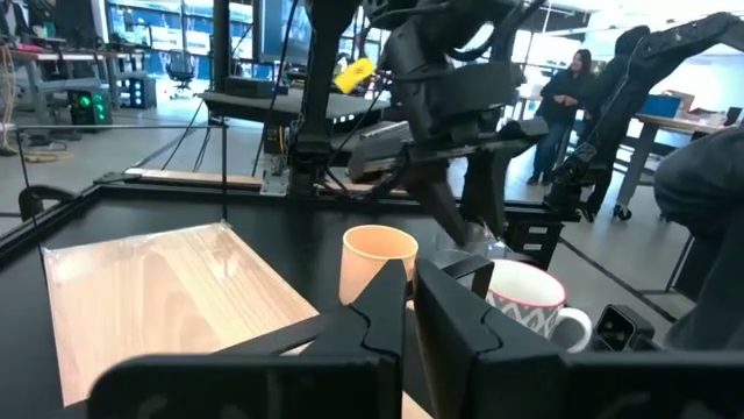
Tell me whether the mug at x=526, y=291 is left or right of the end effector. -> right
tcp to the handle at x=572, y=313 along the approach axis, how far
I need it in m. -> 0.183 m
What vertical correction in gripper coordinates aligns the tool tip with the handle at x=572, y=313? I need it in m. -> down 0.140 m
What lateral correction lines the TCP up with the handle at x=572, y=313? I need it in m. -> right 0.163 m
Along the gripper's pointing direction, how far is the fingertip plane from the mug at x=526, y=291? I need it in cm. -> 19.3 cm
